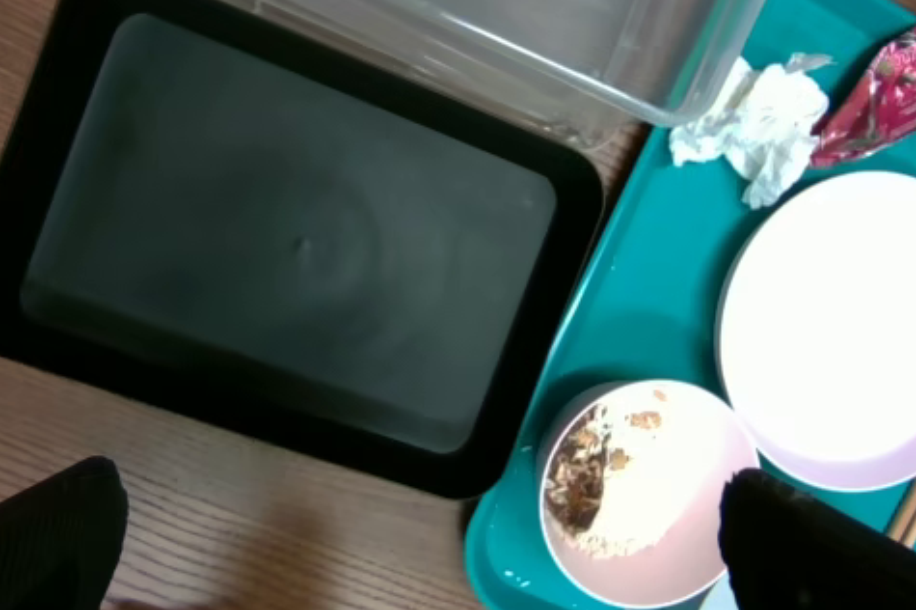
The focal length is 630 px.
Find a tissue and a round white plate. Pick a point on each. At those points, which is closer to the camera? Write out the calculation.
Tissue: pixel (756, 126), depth ≈ 33.6 cm
Round white plate: pixel (862, 311), depth ≈ 37.6 cm
Depths: 33.6 < 37.6
Closer: tissue
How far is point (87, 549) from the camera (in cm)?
8.5
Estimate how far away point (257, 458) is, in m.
0.337
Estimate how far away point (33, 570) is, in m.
0.074
